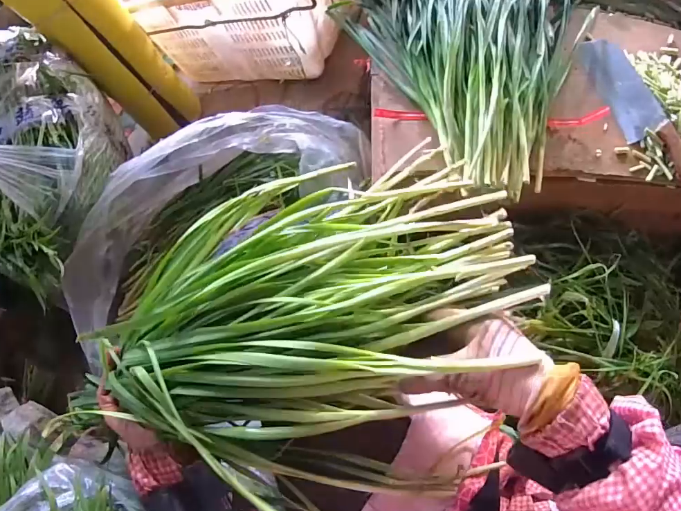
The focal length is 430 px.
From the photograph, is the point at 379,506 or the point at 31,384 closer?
the point at 379,506

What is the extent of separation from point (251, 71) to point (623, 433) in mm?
1015

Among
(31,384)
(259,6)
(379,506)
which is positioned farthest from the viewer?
(31,384)

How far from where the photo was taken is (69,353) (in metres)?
0.934

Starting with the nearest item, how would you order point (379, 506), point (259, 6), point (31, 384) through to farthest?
point (379, 506), point (259, 6), point (31, 384)

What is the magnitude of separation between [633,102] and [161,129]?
99.1 centimetres

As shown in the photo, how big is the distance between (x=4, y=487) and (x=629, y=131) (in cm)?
85.1

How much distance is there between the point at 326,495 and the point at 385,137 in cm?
41.7

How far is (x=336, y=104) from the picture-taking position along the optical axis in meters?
0.924

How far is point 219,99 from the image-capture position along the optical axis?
1.027 metres

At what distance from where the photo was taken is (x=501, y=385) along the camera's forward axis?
0.836 feet

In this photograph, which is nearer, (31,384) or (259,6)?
(259,6)

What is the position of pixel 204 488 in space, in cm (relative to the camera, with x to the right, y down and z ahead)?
(-11.1, 18.1, 28.9)

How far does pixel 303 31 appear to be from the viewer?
31.71 inches

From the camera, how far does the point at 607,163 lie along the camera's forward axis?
0.455 meters

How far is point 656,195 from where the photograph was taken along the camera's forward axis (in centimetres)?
49.5

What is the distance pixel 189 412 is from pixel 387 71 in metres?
0.492

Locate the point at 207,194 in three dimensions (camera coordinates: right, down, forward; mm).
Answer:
(-236, -111, 732)

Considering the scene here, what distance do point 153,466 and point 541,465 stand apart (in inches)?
12.38

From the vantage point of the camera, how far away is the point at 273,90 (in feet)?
3.223

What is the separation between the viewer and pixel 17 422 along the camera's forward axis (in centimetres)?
44.9

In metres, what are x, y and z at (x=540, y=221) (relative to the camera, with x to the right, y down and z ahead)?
(0.289, -0.055, 0.570)

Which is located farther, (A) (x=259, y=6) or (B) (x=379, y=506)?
(A) (x=259, y=6)
